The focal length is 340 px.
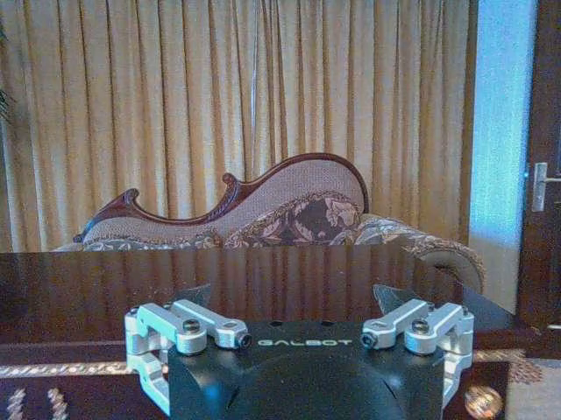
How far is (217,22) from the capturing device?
2.377 metres

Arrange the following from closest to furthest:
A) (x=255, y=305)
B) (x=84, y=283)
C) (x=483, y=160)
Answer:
1. (x=255, y=305)
2. (x=84, y=283)
3. (x=483, y=160)

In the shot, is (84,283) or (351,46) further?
(351,46)

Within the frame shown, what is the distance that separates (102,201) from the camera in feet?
8.153

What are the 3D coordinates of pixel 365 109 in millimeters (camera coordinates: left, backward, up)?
(-650, -2503, 754)

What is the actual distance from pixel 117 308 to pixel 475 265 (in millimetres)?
1147

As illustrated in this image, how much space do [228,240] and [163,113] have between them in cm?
119.2

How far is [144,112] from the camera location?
2.418 metres

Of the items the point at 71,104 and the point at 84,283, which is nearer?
the point at 84,283

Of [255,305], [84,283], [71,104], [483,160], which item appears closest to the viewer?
[255,305]

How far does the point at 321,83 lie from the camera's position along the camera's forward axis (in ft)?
8.116

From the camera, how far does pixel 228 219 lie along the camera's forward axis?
6.511 feet

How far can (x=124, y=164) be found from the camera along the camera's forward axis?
246.2 cm

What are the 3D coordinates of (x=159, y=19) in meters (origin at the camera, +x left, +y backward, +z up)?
(0.809, -2.351, 1.337)

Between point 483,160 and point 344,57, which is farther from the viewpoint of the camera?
point 344,57

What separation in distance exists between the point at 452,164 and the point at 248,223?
1674mm

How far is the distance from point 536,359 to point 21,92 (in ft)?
11.540

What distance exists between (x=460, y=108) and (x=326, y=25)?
115.1 centimetres

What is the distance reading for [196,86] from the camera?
241.5cm

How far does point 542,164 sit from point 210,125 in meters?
1.963

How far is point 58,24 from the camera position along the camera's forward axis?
232.5 cm

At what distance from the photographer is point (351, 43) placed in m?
2.460

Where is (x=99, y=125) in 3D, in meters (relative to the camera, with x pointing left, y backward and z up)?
(1.261, -2.420, 0.620)
